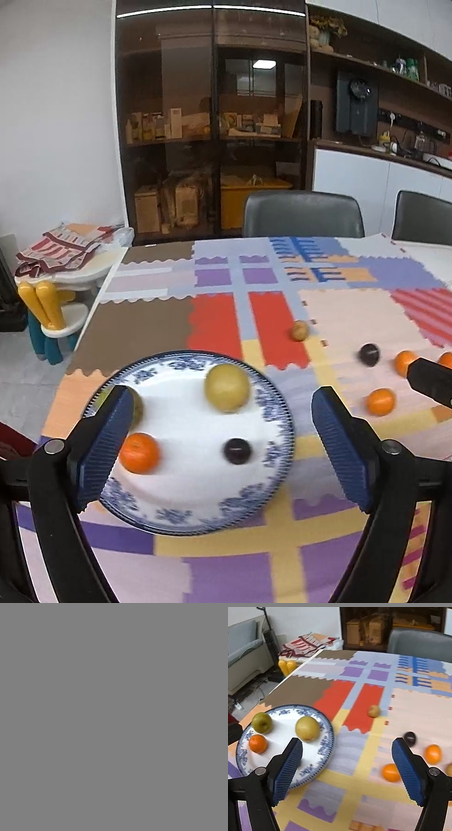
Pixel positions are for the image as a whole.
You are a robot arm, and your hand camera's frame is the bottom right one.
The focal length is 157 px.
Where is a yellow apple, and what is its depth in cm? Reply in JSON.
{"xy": [307, 728], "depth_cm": 27.2}
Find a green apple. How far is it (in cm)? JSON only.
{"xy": [261, 723], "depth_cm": 29.1}
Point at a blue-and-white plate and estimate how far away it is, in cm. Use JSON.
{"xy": [328, 738], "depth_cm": 28.8}
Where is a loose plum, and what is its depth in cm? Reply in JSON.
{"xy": [410, 739], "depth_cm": 26.1}
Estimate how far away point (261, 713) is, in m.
0.301
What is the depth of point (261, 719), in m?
0.291
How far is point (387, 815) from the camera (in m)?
0.176
